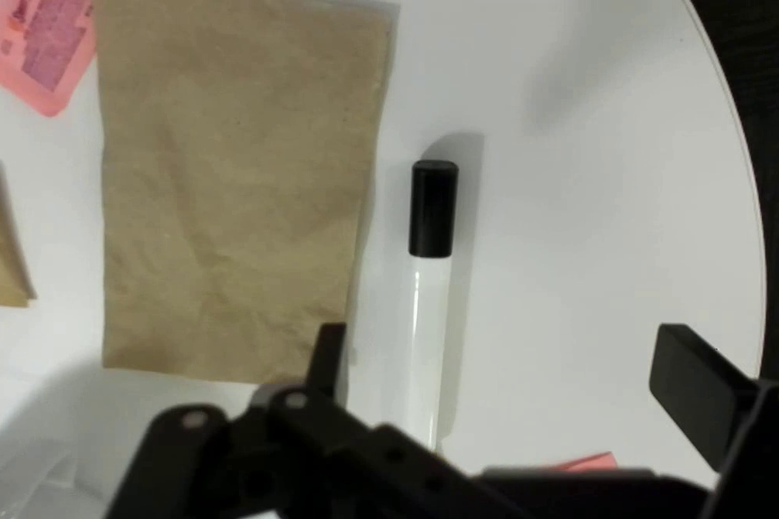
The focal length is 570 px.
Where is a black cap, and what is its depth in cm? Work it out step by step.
Pixel: (432, 208)
Opposite edges: (430, 257), (435, 160)
Size in pixels = sqrt((435 - 430)^2 + (257 - 160)^2) = 97 px
Physical size: about 3.7 cm
Depth = focal length * physical size / size in pixels = 570 * 3.7 / 97 = 21.7 cm
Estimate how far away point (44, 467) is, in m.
0.232
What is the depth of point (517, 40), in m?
0.204
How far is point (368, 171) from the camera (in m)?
0.222
